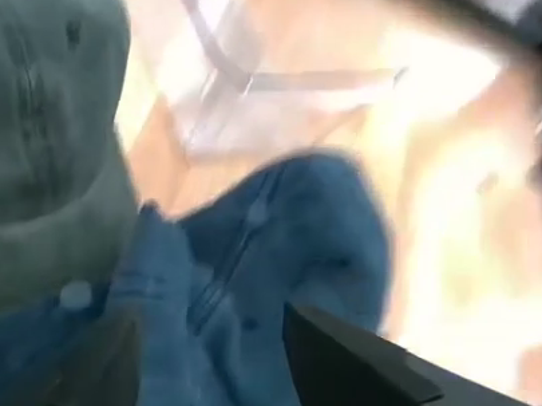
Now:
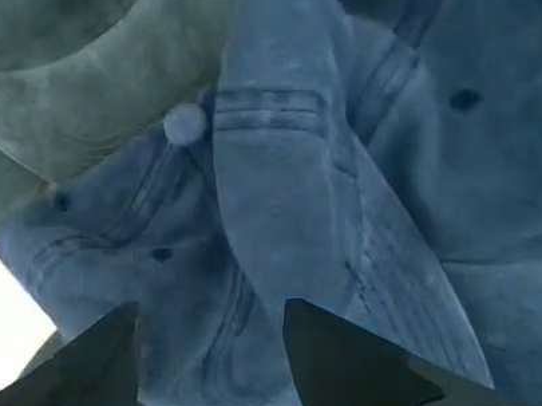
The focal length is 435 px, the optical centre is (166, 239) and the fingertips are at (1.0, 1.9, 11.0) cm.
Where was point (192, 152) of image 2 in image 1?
[74, 318]
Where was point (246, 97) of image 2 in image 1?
[139, 277]
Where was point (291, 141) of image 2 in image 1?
[164, 307]
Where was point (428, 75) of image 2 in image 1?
[231, 303]
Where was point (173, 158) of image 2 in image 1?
[62, 319]
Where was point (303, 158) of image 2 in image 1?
[170, 319]
